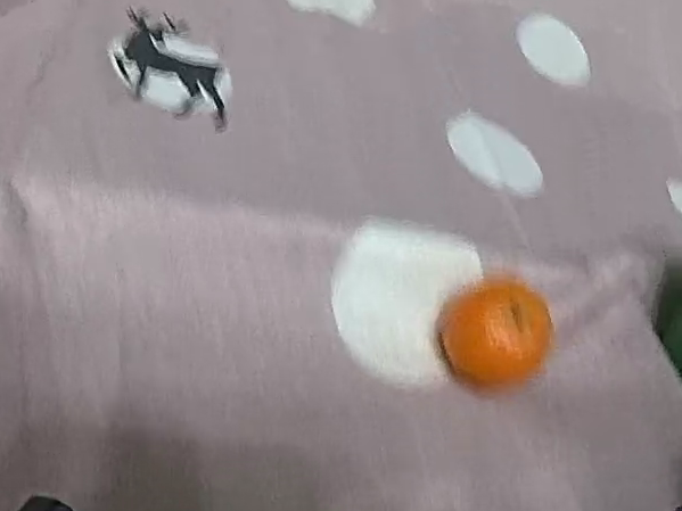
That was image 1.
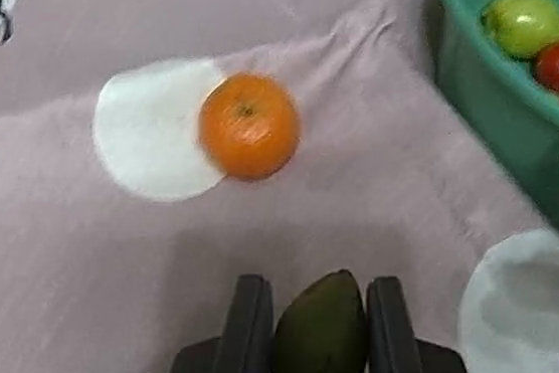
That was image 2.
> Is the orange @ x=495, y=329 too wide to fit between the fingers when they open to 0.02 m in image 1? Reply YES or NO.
YES.
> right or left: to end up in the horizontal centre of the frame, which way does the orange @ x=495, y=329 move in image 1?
Left.
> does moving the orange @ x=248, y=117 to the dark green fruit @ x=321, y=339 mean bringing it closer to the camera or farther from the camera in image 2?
Closer.
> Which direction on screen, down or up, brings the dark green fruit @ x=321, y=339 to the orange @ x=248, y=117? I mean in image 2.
Up.
